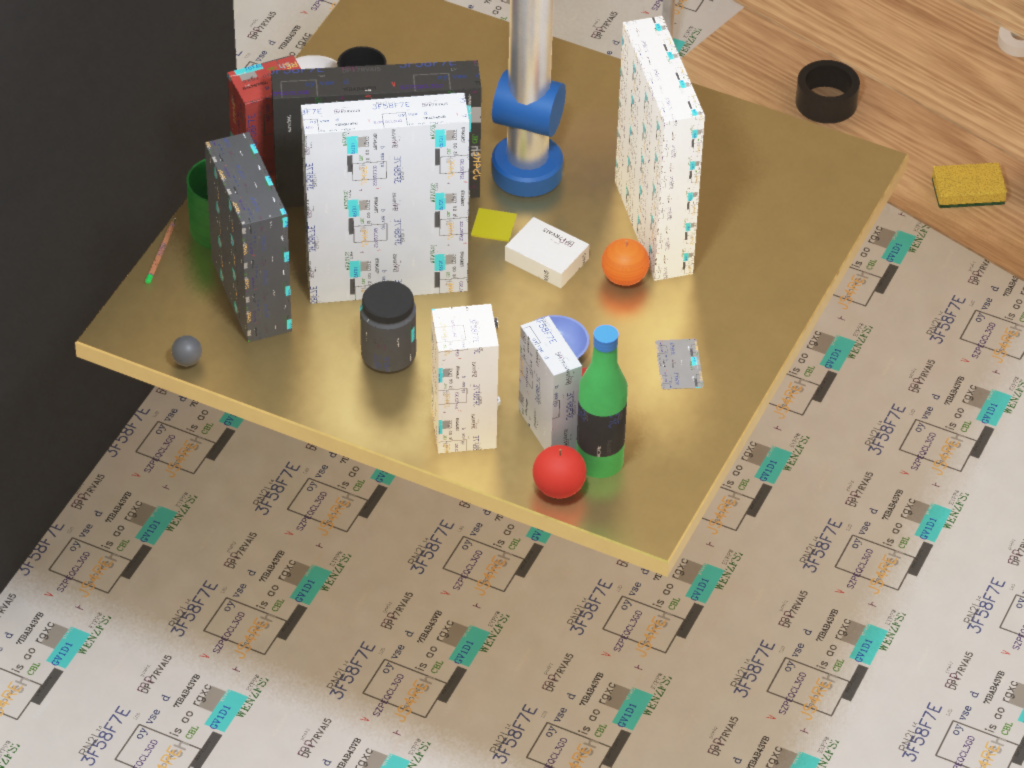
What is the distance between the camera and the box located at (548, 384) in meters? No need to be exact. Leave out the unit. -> 4.6
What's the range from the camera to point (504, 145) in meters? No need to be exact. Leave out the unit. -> 5.0
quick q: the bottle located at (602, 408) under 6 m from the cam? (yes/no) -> Yes.
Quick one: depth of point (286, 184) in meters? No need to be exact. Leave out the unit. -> 4.9
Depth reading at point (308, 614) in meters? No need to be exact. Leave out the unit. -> 5.4
